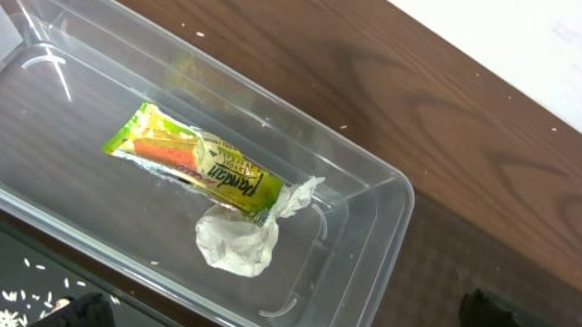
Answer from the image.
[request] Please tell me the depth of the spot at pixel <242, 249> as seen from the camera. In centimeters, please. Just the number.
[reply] 28.6
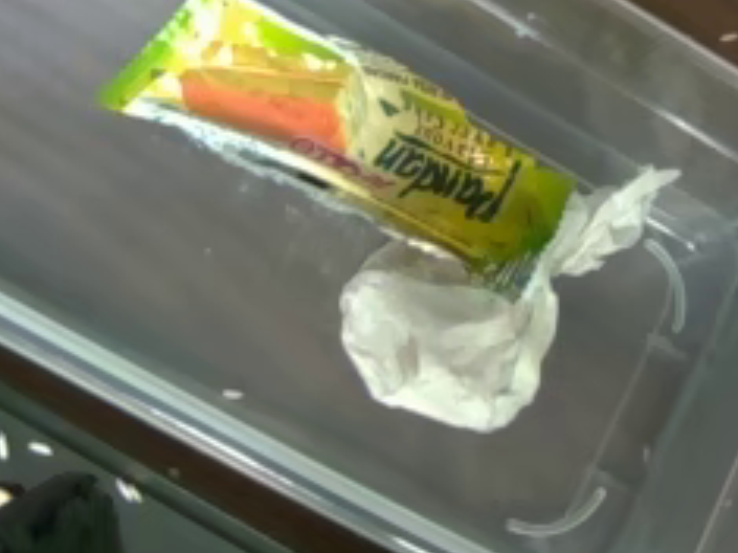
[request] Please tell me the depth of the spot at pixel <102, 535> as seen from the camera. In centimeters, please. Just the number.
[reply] 10.3
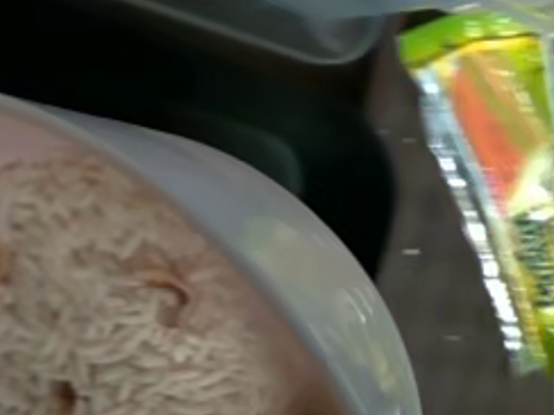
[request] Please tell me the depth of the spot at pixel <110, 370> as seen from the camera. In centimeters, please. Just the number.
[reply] 13.9
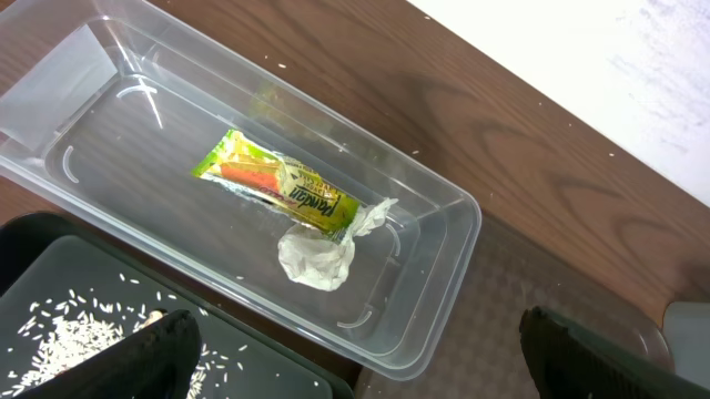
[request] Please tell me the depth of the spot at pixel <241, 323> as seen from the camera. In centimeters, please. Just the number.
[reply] 29.0
